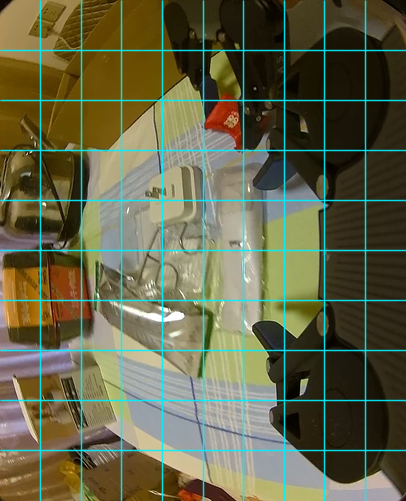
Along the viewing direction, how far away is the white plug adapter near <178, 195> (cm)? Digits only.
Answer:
23.1
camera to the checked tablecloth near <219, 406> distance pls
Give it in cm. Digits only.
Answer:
22.3
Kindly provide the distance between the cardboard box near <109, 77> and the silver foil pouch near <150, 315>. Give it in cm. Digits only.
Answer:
31.1
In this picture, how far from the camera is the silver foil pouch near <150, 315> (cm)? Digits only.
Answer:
23.7
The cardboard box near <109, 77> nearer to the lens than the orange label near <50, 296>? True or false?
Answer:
True.
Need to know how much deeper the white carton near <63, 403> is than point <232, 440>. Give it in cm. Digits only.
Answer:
10.7
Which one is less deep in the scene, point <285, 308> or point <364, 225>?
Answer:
point <364, 225>
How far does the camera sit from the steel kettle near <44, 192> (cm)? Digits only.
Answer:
38.1
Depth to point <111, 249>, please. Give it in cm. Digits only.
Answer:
36.8
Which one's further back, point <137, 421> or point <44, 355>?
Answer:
point <44, 355>
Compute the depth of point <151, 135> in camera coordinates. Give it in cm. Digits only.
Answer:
30.8
